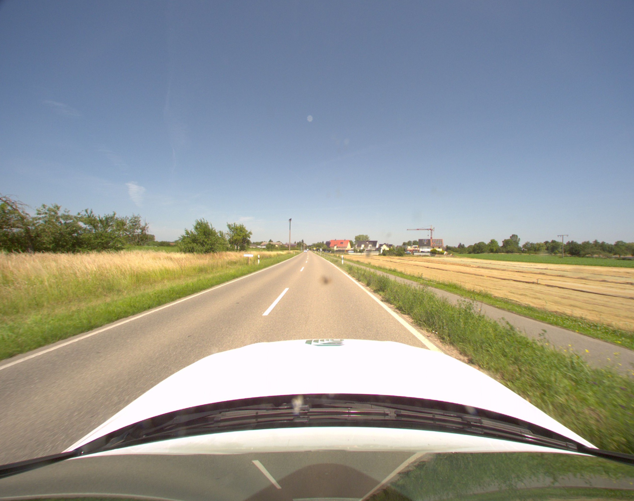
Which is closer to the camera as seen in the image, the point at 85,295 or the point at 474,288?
the point at 85,295

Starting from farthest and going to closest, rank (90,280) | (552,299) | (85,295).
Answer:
(552,299) → (90,280) → (85,295)

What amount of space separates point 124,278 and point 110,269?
107cm

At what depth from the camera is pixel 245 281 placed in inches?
458

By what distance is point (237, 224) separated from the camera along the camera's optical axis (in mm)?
42525

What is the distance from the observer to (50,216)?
17289 mm

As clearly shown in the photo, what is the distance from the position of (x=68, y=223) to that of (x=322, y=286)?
2131cm

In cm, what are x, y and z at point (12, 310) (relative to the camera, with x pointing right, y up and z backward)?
(-805, -158, -618)

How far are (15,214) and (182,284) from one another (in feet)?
48.3

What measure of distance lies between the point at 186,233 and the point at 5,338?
32136 millimetres

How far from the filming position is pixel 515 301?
454 inches

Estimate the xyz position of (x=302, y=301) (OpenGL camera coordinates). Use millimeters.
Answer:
(-558, -1539, -7034)

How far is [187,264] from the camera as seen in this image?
1558 cm

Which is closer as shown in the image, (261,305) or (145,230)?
(261,305)

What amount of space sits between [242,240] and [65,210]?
2307 cm

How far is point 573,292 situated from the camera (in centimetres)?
1496

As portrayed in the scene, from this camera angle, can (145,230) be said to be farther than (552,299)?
Yes

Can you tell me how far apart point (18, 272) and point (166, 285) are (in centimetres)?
449

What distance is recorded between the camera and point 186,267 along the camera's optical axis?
49.7ft

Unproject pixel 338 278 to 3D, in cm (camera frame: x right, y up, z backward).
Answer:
(91, -157, -1298)

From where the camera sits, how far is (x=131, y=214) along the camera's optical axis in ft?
192

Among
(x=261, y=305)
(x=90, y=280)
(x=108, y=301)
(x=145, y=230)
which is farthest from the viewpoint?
(x=145, y=230)

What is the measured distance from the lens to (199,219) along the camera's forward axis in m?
32.9
